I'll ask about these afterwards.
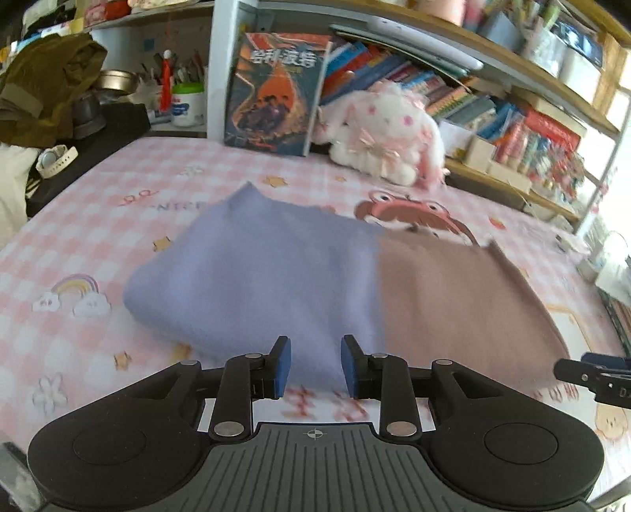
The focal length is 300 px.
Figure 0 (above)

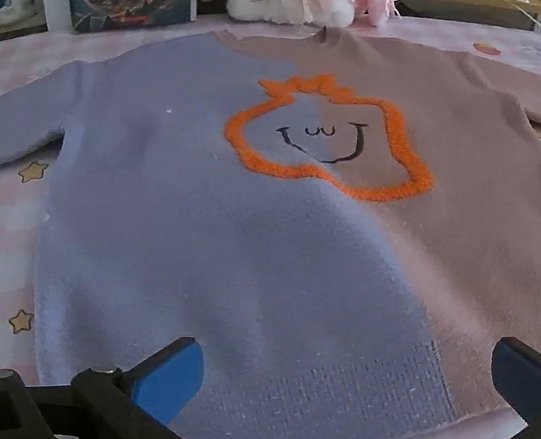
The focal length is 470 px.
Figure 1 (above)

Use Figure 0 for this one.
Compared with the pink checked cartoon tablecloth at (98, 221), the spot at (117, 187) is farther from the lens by six centimetres.
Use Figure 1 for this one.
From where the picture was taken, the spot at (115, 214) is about twenty-eight centimetres away.
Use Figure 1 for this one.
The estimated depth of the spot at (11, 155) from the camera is thirty-three centimetres.
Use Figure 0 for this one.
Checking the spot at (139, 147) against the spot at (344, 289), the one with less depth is the spot at (344, 289).
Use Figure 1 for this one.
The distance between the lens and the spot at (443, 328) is twenty-one centimetres.
